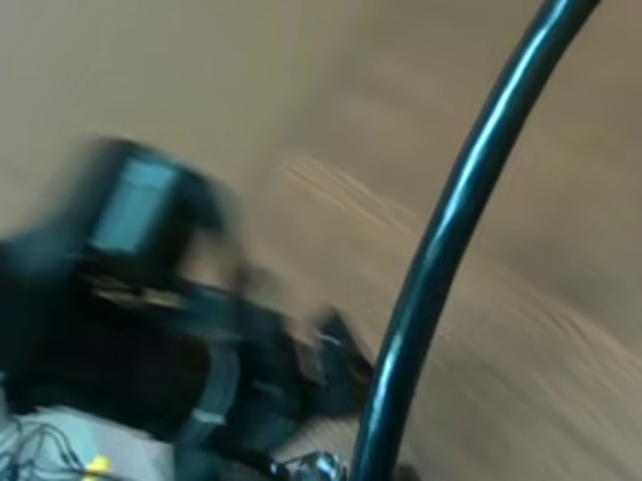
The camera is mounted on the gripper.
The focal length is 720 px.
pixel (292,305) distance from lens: 74.7 centimetres
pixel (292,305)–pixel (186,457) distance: 37.6 centimetres
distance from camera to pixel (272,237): 83.3 centimetres
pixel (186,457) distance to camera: 37.6 centimetres
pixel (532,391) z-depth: 50.8 centimetres
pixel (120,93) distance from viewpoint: 83.3 centimetres
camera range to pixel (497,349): 54.7 centimetres
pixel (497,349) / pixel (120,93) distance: 52.7 centimetres
